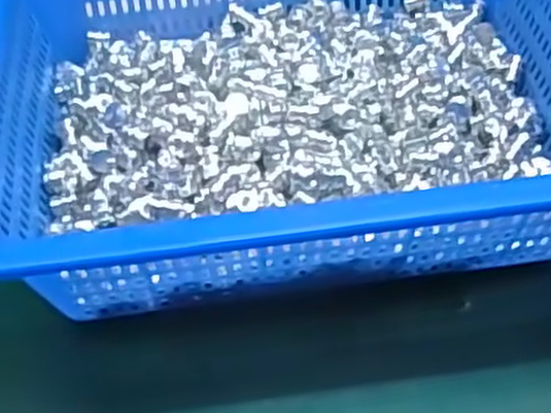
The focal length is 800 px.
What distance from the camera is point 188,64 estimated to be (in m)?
0.448

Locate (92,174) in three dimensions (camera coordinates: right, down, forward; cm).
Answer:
(-10.1, -1.8, 44.2)

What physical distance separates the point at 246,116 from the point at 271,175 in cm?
3.6

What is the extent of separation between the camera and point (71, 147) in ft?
1.484

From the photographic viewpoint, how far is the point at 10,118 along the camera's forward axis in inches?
16.76

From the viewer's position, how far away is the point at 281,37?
0.505m

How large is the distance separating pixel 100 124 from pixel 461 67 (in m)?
0.218

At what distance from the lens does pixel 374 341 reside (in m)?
0.458

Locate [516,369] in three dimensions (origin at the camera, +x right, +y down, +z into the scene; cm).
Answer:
(12.0, 8.1, 40.5)

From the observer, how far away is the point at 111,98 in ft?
1.524

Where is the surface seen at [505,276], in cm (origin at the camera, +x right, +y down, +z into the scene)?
(12.6, 3.8, 44.3)

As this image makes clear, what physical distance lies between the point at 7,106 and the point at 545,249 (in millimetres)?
292

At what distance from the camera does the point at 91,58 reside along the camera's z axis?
51.7 centimetres

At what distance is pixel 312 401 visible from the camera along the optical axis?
39.2cm

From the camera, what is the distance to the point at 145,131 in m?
0.438
